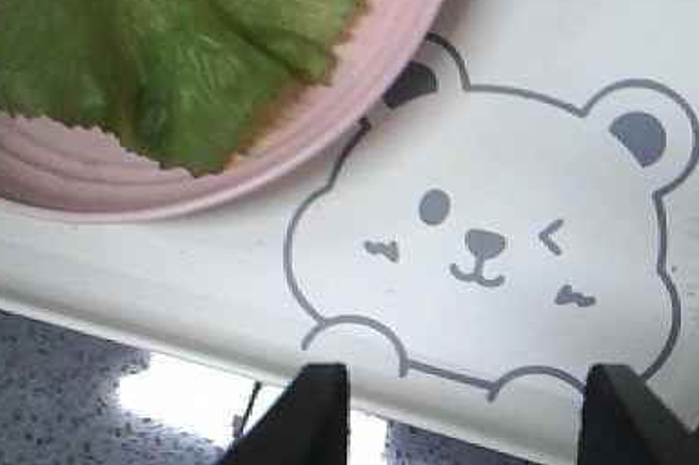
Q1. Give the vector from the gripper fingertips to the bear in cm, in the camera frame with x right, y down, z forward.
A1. [0.4, -2.2, 13.7]

